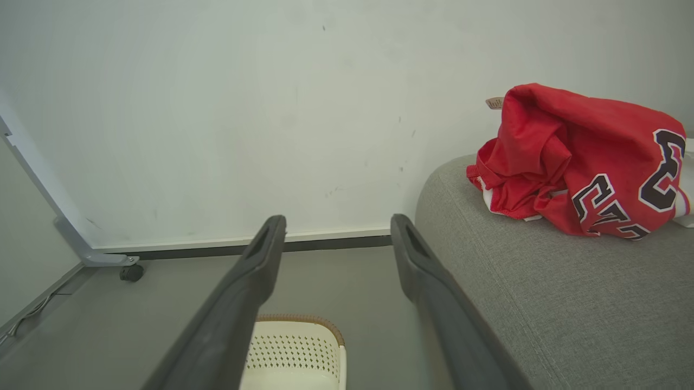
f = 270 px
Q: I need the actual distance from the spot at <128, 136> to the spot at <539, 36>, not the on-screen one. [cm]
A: ~100.2 cm
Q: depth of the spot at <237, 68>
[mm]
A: Depth: 575 mm.
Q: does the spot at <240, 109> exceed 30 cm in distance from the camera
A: Yes
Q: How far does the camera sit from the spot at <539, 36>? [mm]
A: 505 mm from the camera.
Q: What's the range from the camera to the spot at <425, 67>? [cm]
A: Approximately 55.4 cm.
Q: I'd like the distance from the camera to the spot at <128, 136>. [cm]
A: 67.4 cm, roughly.
